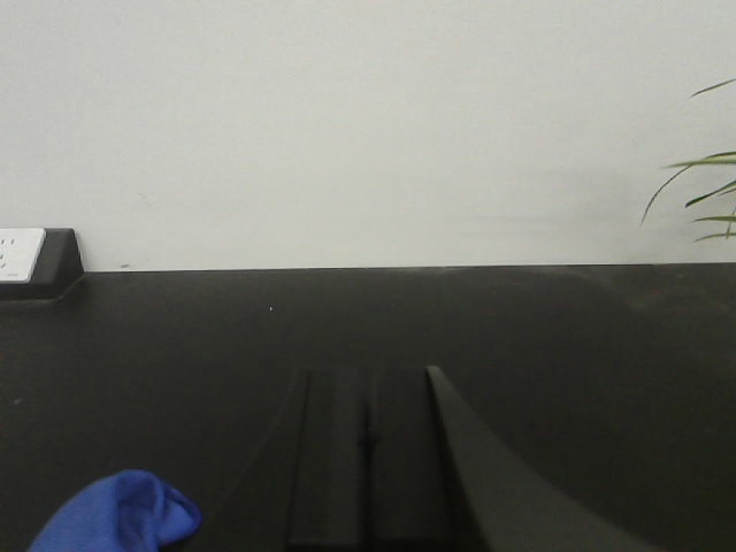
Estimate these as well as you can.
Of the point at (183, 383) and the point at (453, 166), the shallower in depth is the point at (183, 383).
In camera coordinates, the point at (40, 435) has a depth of 52.9 cm.
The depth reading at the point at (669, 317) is 75.0 cm.
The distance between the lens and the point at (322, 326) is 71.9 cm.
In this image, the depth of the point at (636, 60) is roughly 77.3 cm.
